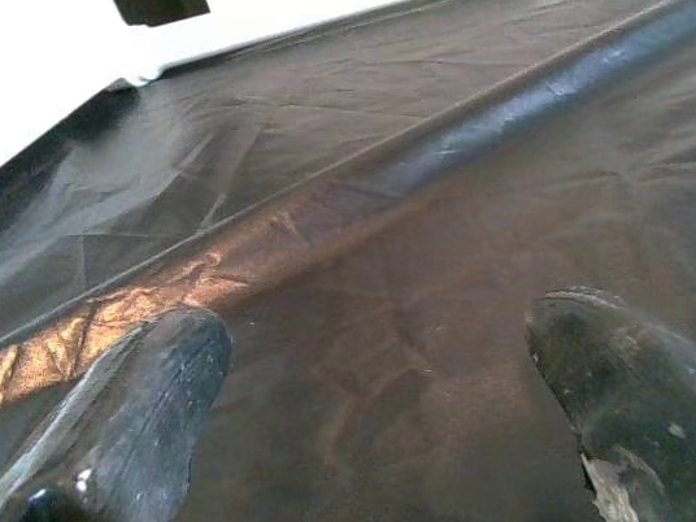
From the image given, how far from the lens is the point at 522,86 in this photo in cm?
25.6

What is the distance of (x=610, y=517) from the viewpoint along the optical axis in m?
0.078

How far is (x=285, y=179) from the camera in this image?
24.8 centimetres

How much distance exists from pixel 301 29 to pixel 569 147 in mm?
298

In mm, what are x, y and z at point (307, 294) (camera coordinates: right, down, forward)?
(-14, 12, 186)

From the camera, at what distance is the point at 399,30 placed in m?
0.401

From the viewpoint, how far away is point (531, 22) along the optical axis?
33.8 centimetres

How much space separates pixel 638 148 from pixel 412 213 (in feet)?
0.299

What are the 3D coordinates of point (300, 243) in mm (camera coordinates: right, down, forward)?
(-19, -7, 207)

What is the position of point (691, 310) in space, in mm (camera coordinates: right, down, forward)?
(91, 13, 139)

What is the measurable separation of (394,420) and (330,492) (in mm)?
25

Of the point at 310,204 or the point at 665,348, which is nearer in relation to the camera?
the point at 665,348

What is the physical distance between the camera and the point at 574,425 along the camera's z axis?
0.086 m

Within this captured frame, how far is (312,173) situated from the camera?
0.813ft

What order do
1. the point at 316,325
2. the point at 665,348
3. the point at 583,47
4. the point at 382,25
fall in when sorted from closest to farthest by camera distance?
the point at 665,348 < the point at 316,325 < the point at 583,47 < the point at 382,25

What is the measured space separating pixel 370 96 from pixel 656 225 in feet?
0.610

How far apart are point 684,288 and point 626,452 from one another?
0.305ft

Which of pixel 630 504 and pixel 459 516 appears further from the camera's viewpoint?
pixel 459 516

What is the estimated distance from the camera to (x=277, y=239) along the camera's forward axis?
20.9 cm

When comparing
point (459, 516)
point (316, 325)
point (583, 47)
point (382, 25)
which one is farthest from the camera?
point (382, 25)

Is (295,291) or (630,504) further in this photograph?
(295,291)

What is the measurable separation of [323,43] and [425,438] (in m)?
0.366

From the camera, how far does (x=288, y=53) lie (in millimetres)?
426
